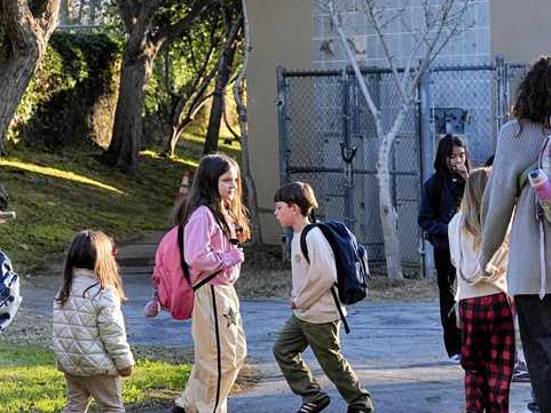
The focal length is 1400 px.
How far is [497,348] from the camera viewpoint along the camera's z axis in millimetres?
7130

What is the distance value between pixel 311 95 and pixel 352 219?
183 cm

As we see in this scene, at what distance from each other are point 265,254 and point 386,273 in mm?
2904

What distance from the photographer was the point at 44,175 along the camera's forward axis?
89.8ft

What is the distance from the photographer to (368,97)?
15943mm

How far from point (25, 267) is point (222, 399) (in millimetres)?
11217

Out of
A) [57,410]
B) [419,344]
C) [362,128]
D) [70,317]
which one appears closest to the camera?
[70,317]

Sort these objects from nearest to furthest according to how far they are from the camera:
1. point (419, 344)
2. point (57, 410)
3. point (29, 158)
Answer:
point (57, 410) < point (419, 344) < point (29, 158)

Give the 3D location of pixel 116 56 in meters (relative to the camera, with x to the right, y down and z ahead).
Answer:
(-3.76, -3.54, 33.16)

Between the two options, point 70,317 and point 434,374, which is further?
point 434,374

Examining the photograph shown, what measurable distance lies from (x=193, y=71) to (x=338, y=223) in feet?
105

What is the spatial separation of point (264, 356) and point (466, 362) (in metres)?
3.64

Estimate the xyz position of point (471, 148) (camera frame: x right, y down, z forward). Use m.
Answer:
(2.24, -0.67, 16.06)

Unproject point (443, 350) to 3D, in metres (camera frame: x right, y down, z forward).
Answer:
(1.30, 1.11, 10.81)

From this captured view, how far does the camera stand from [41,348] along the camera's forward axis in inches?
438

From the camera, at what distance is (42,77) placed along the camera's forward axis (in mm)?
29684

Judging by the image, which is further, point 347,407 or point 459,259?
point 347,407

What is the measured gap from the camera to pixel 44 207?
24129 mm

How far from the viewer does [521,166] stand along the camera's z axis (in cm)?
632

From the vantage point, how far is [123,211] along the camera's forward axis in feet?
88.3

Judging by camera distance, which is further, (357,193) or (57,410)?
(357,193)

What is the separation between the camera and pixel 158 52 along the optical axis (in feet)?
109

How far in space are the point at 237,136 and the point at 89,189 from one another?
55.2 feet
